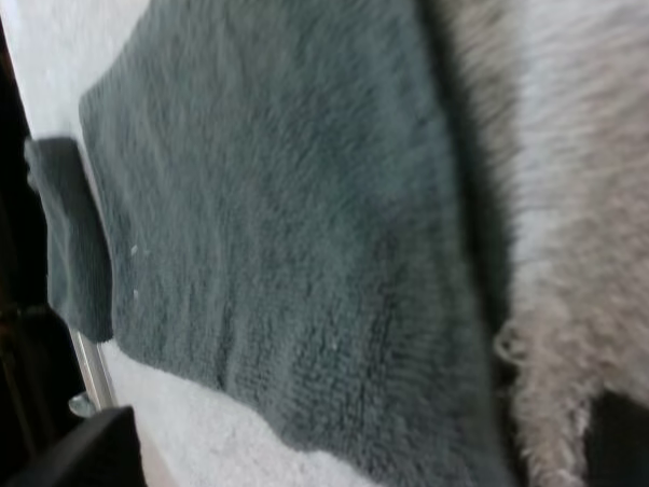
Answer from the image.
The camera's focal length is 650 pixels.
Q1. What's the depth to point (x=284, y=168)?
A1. 7.2 in

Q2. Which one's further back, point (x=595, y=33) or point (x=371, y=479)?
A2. point (x=371, y=479)

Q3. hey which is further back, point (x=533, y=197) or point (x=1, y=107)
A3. point (x=1, y=107)

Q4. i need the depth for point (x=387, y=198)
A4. 5.7 in

